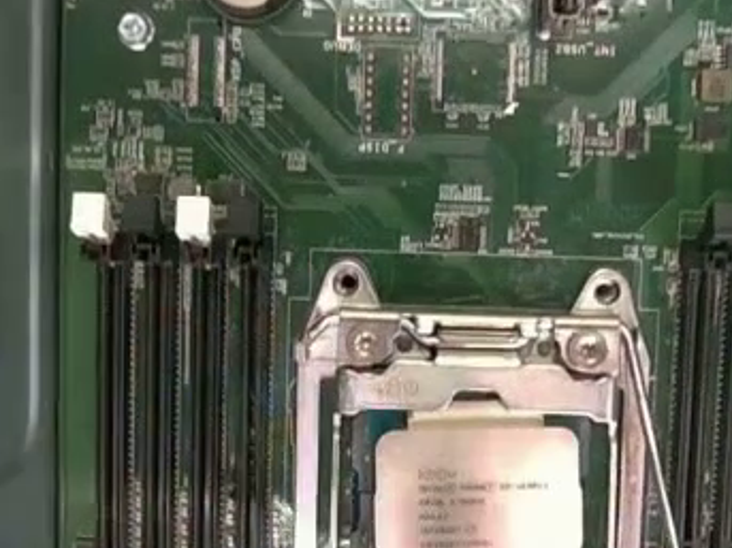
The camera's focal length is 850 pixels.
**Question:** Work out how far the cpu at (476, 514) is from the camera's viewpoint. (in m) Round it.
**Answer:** From where the picture was taken, the cpu at (476, 514) is about 0.18 m away.

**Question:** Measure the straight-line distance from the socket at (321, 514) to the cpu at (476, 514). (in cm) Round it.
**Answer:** Measured point to point, the socket at (321, 514) and the cpu at (476, 514) are 3 cm apart.

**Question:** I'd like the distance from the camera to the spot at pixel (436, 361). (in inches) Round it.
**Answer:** Seen from the camera, the spot at pixel (436, 361) lies at a depth of 7 in.

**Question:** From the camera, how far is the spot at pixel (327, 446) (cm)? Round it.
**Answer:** From the viewpoint of this photo, the spot at pixel (327, 446) is 18 cm away.

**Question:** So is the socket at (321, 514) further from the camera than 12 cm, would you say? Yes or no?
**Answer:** yes

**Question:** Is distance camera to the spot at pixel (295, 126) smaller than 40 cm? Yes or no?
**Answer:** yes

